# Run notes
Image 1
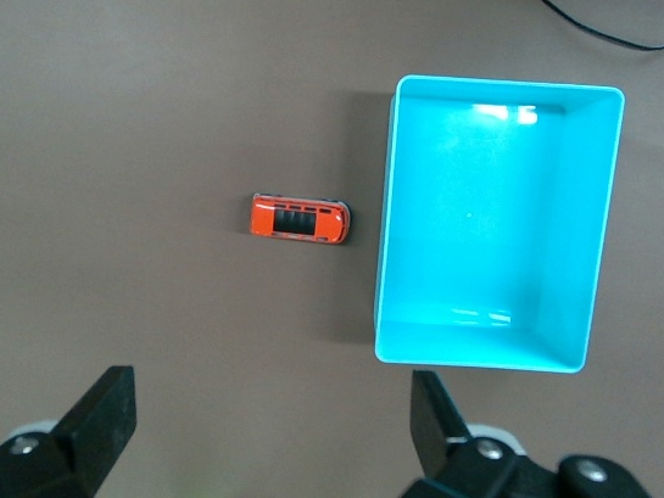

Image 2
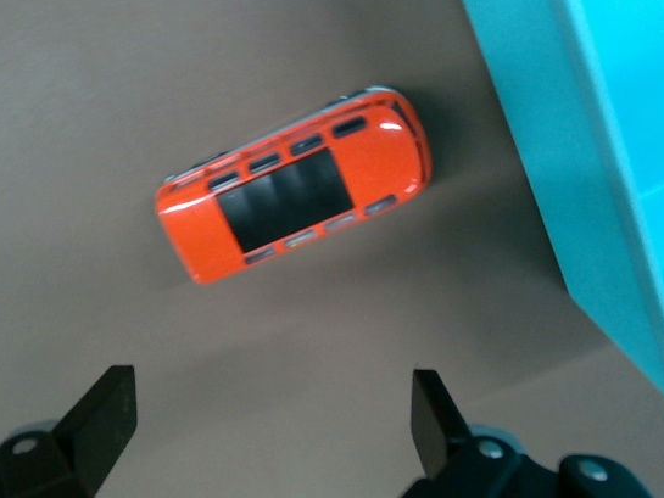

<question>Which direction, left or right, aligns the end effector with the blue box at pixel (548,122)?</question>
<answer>Right.</answer>
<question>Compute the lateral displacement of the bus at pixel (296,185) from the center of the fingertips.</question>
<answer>Right by 0.6 centimetres.</answer>
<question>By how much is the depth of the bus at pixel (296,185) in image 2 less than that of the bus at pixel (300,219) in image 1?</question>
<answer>37.5 centimetres.</answer>
